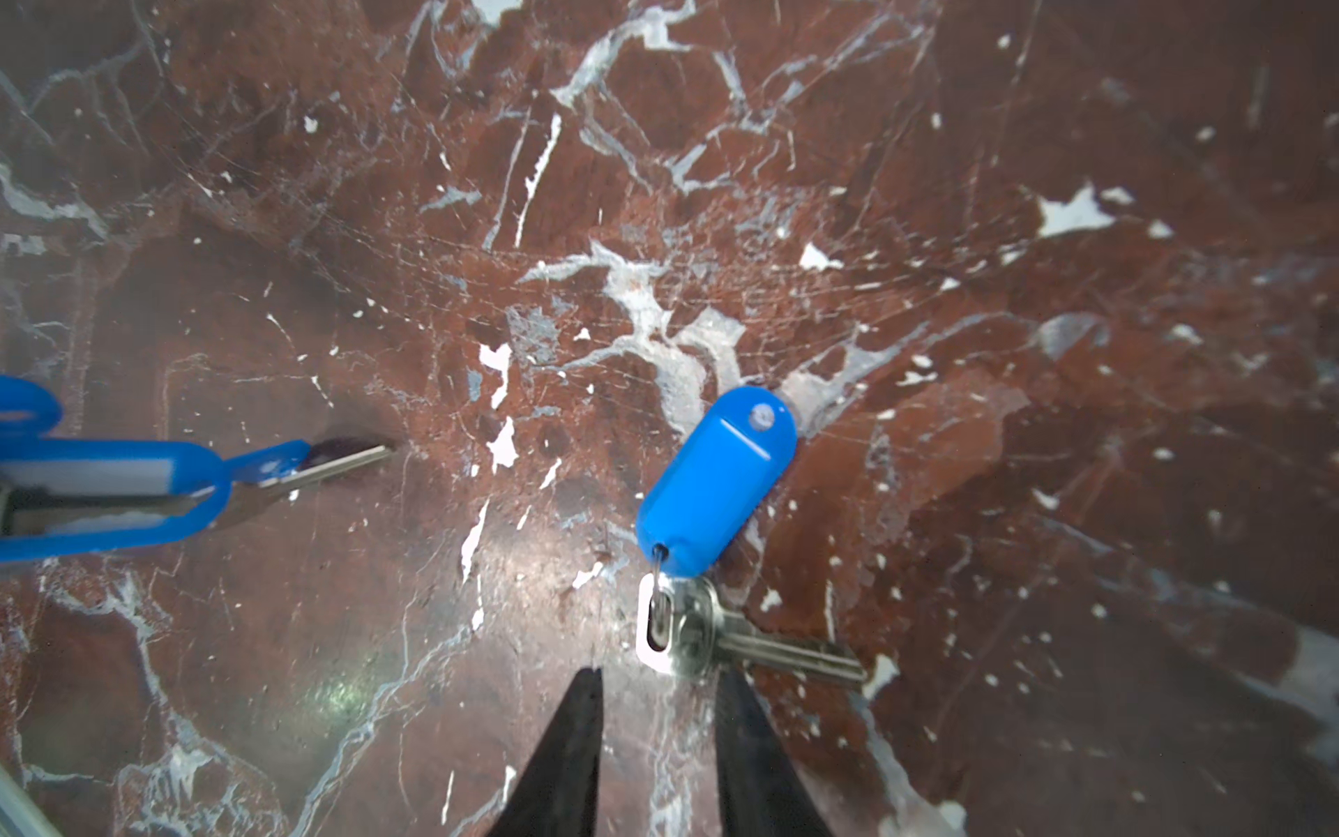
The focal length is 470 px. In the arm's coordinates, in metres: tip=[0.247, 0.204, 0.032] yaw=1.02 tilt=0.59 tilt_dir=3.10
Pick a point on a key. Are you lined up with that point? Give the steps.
Key: at (768, 649)
Going straight down, the gripper lands at: (687, 642)
Offset right in the picture ≈ 0.020 m
Offset up in the picture ≈ 0.000 m
Picture right, in the arm's axes = (cos(yaw), sin(yaw)) = (cos(1.02), sin(1.02)) = (0.523, 0.852)
Picture up, in the arm's axes = (-sin(yaw), cos(yaw)) = (-0.852, 0.523)
Move = offset right × picture right + offset up × picture up = 0.020 × (0.523, 0.852) + 0.000 × (-0.852, 0.523) = (0.010, 0.017) m
Goal = tip + move = (0.247, 0.204) + (0.010, 0.017) = (0.257, 0.221) m
Length of the move = √(0.010² + 0.017²) = 0.01972 m
Lined up (within 0.02 m)? 0.01972 < 0.02, so yes
